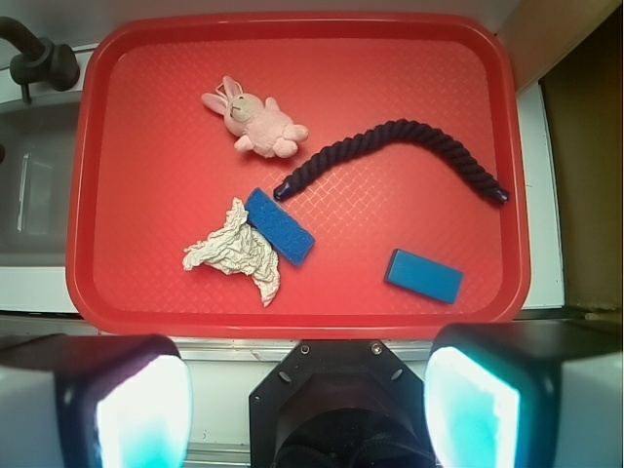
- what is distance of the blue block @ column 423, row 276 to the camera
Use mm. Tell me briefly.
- Looking through the camera, the blue block @ column 423, row 276 is about 278 mm away.
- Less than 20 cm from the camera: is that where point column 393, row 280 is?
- no
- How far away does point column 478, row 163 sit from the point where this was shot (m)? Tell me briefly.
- The camera sees point column 478, row 163 at a depth of 0.294 m.
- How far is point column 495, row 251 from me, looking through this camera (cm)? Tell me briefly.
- In camera coordinates, point column 495, row 251 has a depth of 28.8 cm.
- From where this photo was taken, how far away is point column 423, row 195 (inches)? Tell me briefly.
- Measured from the camera, point column 423, row 195 is 11.6 in away.
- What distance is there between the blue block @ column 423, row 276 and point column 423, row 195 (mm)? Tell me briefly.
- The distance from the blue block @ column 423, row 276 to point column 423, row 195 is 75 mm.
